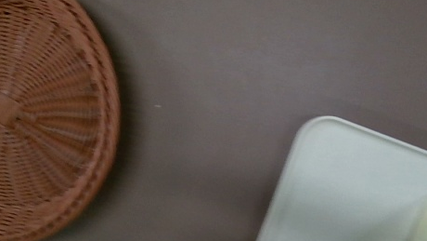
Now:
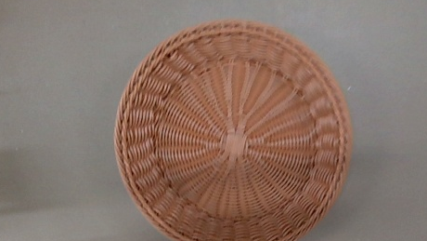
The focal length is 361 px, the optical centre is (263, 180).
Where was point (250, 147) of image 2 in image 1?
[18, 120]
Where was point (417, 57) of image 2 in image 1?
[242, 105]
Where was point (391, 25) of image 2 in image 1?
[225, 57]
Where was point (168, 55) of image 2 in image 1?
out of view
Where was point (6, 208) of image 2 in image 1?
out of view
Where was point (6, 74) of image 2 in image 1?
out of view
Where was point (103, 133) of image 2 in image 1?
out of view
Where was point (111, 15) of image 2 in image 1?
out of view
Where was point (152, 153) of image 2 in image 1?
out of view
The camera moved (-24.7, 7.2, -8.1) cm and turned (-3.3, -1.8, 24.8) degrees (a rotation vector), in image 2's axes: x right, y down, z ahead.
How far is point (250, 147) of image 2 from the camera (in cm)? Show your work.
Match in image 1: (18, 120)
Lens distortion: small
With the camera's turn undone = (18, 120) rotated by (3.3, 1.8, -24.8) degrees = (26, 205)
Disparity in x = 26 - 250 = -224 px
Pixels from centre = 26 - 263 = -237 px
Depth = (focal length * move right - pixels from centre * move ahead) / disparity = (361 * (-24.7) - (-237) * (-8.1)) / (-224) = (-8916.7 - 1919.7) / (-224) = -10836.4 / (-224) = 48.4 cm
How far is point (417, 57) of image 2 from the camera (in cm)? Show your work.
Match in image 1: (242, 105)
Lens distortion: small
With the camera's turn undone = (242, 105) rotated by (3.3, 1.8, -24.8) degrees = (219, 97)
Disparity in x = 219 - 417 = -198 px
Pixels from centre = 219 - 263 = -44 px
Depth = (focal length * move right - pixels from centre * move ahead) / disparity = (361 * (-24.7) - (-44) * (-8.1)) / (-198) = (-8916.7 - 356.4) / (-198) = -9273.1 / (-198) = 46.8 cm
